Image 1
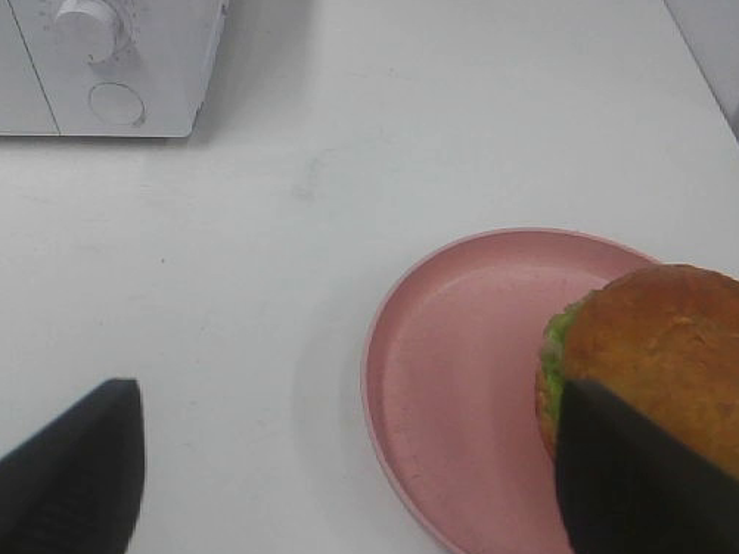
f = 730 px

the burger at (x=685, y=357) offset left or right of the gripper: right by 140mm
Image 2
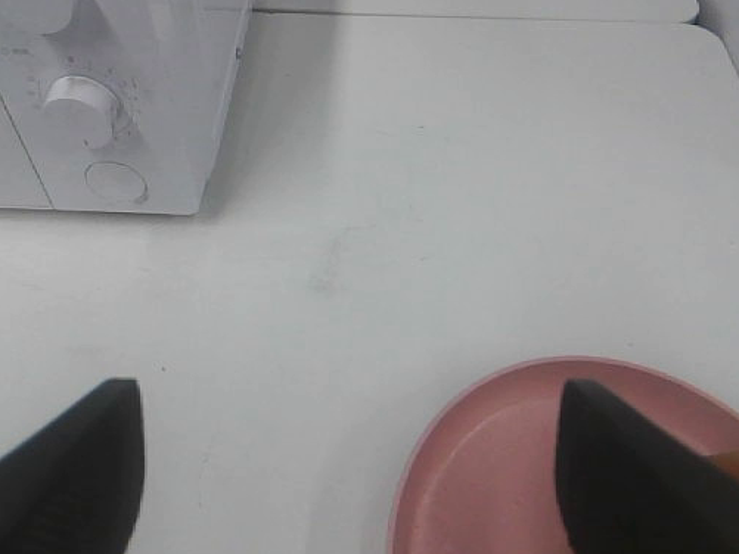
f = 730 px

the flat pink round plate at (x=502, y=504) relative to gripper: right by 77mm, down by 181mm, forward by 191mm
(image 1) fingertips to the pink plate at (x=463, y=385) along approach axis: 241mm
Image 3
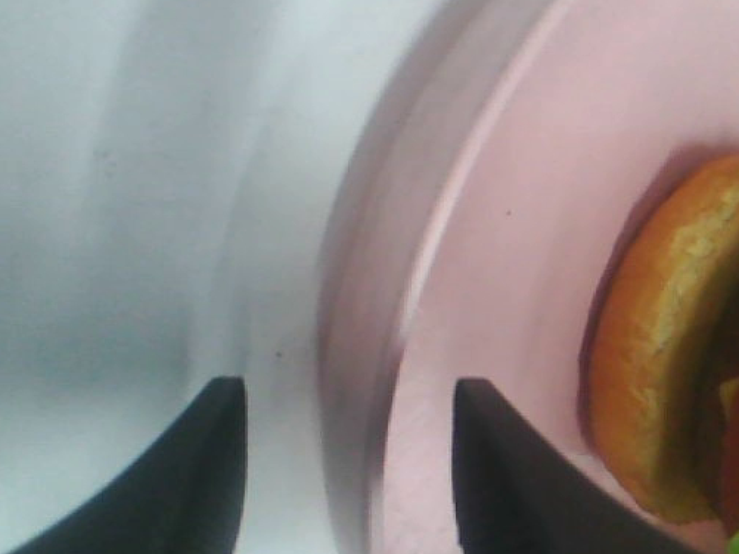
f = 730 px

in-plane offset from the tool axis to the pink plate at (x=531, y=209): right by 43mm, up by 17mm
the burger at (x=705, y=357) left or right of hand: right
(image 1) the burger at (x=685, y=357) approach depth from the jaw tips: 164mm
